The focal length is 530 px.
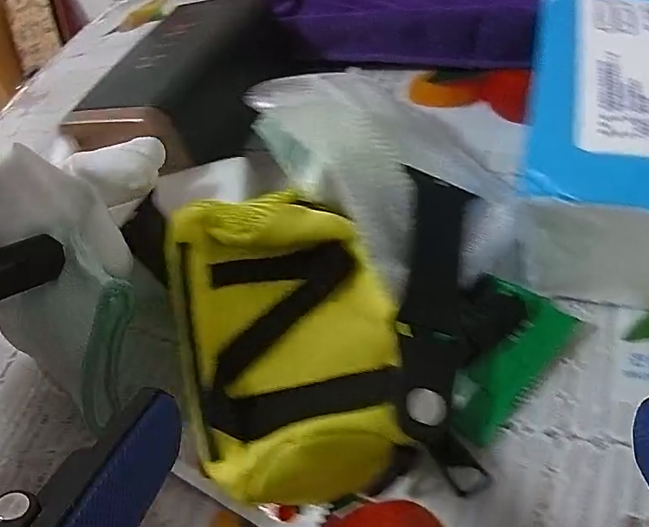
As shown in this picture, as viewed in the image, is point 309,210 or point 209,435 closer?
point 209,435

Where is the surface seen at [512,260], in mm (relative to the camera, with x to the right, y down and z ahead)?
(69, -1, 187)

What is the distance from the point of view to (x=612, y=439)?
0.147 metres

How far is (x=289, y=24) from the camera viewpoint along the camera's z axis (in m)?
0.301

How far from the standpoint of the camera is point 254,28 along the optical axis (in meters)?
0.279

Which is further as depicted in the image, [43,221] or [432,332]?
[43,221]

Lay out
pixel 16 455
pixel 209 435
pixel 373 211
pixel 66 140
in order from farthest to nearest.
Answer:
pixel 66 140, pixel 16 455, pixel 373 211, pixel 209 435

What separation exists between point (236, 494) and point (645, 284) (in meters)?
0.150

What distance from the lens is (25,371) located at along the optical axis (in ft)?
0.772

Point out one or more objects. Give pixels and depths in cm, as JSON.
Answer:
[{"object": "green packet", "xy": [508, 352], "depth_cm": 16.9}, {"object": "yellow pouch", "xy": [285, 334], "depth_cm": 16.9}, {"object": "blue tissue pack", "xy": [638, 134], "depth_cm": 14.8}]

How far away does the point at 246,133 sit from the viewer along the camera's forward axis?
0.956 ft

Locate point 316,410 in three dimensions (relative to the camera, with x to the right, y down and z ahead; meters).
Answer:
(-0.003, 0.044, 0.155)

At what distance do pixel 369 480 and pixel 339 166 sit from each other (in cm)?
10.4

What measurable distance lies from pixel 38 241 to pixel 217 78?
0.412ft

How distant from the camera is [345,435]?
0.144m

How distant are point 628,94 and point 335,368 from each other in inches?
5.40

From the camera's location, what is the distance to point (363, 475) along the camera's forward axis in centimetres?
15.3

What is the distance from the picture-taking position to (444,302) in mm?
170
